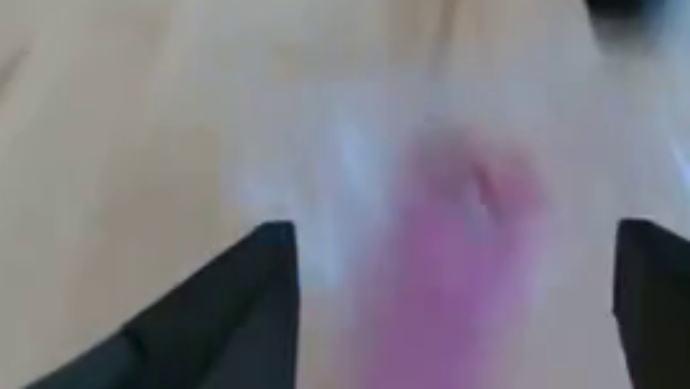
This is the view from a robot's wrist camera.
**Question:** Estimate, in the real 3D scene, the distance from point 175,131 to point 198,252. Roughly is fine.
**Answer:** Approximately 2 in.

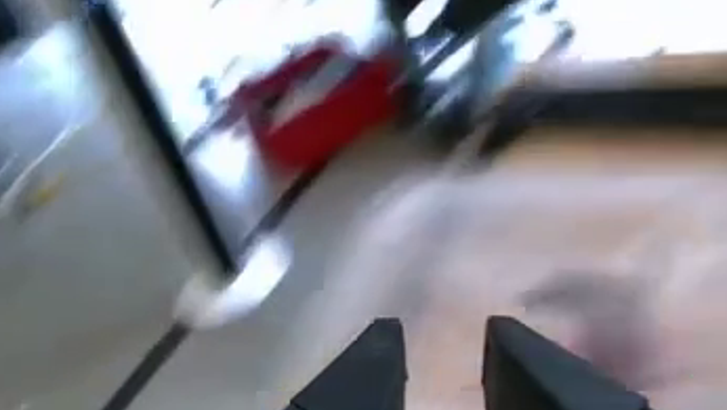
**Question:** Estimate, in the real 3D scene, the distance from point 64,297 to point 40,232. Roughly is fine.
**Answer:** Approximately 21 in.

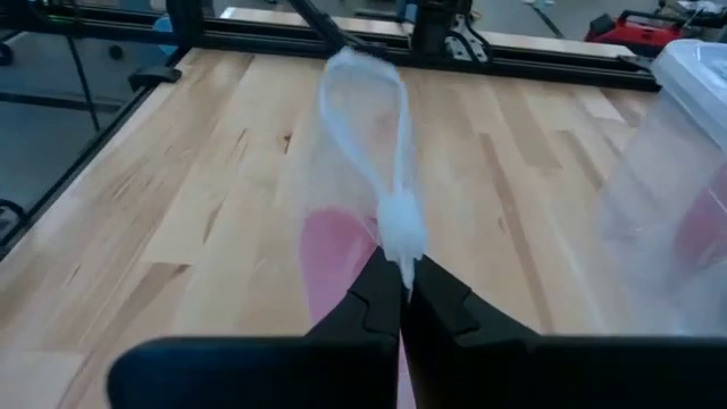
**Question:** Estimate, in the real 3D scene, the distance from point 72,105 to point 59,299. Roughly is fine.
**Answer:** Approximately 75 in.

